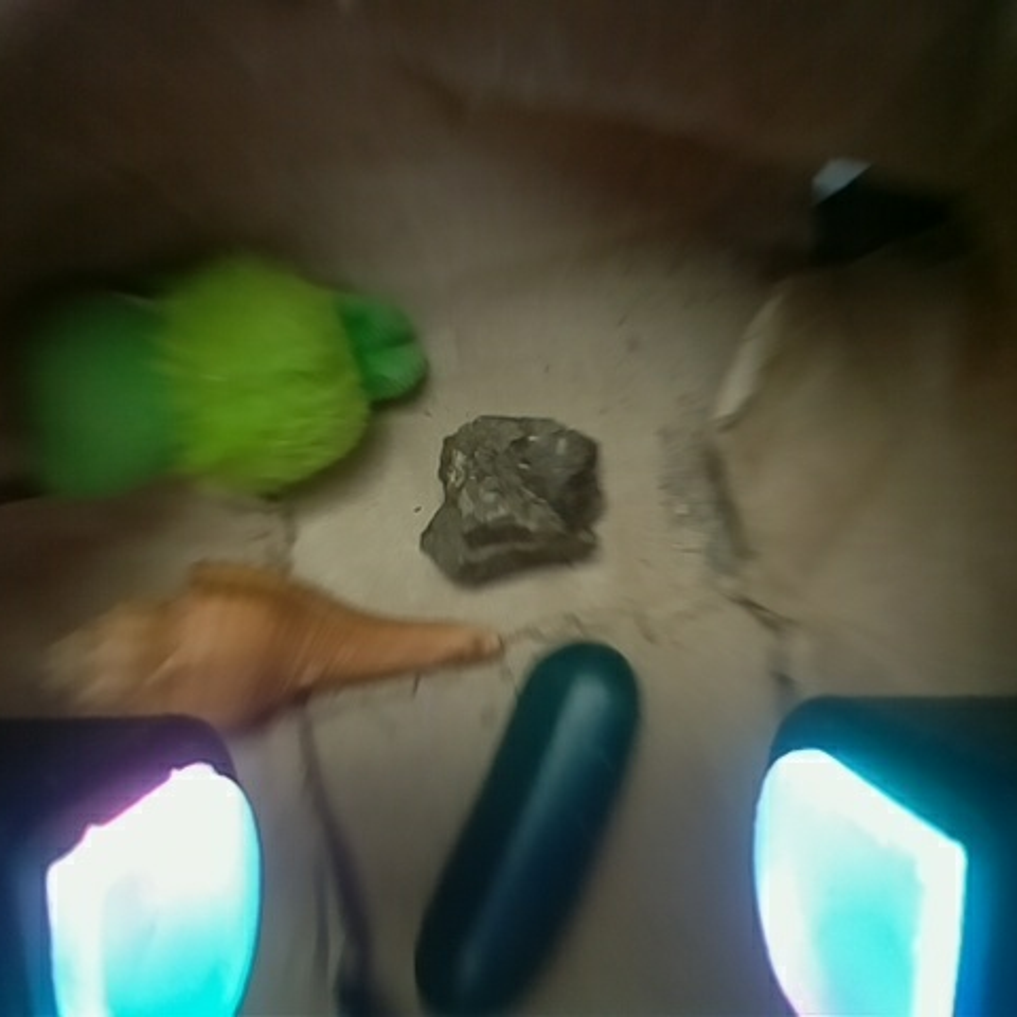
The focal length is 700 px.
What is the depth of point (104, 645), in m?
0.12
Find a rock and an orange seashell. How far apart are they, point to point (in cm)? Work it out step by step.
Rock: pixel (522, 507), depth ≈ 12.9 cm
Orange seashell: pixel (248, 640), depth ≈ 12.6 cm
Offset across the image ≈ 5.5 cm
Depth offset = 12.9 - 12.6 = 0.3 cm
Straight-line distance = sqrt(offset across the image^2 + depth offset^2) = sqrt(5.5^2 + 0.3^2) = 5.5 cm
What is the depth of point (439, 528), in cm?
14.5
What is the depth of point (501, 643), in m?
0.15
